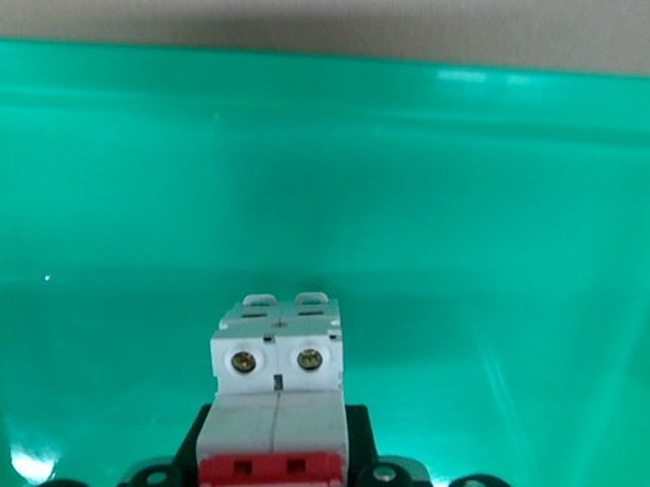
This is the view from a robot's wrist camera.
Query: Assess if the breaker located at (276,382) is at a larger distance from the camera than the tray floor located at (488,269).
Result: No.
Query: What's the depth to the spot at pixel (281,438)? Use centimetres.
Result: About 12.6 cm.
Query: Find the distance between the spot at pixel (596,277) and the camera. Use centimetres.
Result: About 18.9 cm.
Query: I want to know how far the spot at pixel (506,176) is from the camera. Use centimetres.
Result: About 17.5 cm.
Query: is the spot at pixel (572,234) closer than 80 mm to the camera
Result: No.
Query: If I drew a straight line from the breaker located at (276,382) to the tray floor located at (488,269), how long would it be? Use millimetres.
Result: About 92 mm.
